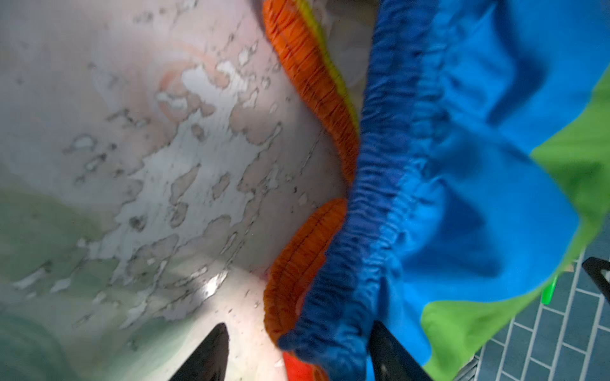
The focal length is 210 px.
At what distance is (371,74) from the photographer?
82 mm

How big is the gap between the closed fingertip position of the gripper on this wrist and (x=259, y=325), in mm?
40

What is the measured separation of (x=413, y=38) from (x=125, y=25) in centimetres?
9.6

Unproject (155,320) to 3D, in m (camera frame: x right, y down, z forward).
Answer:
(-0.060, 0.046, 0.090)

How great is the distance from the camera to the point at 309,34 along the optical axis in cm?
10.5

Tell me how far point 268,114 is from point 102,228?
80 mm

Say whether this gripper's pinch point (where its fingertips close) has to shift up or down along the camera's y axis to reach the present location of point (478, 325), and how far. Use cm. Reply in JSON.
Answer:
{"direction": "down", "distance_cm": 2.5}

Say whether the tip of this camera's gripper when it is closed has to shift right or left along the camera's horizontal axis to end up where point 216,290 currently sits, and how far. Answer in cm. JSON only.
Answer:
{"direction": "left", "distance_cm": 3.9}

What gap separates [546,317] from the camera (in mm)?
551

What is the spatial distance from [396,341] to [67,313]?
11.5 centimetres

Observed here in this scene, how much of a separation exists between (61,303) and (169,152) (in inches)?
2.36

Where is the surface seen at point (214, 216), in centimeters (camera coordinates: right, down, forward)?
(-3.9, 0.5, 9.9)

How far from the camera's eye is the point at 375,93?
0.082 m

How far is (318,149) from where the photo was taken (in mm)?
130

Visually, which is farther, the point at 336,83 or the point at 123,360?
the point at 336,83

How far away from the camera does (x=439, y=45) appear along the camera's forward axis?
0.071m

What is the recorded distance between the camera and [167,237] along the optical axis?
88 millimetres

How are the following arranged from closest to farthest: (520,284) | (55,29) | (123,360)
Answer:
(55,29), (123,360), (520,284)

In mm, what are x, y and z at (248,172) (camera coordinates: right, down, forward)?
(-24, -15, 105)

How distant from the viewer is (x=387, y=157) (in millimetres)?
81

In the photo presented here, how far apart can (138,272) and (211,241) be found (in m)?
0.029

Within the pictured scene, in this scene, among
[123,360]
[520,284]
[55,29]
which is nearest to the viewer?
[55,29]

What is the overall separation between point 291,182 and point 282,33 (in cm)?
6.7

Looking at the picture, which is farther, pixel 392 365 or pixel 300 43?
pixel 300 43

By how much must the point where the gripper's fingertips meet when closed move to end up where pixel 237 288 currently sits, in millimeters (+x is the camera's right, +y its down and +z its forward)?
(-31, -10, 17)

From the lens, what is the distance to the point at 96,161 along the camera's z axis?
0.072 meters
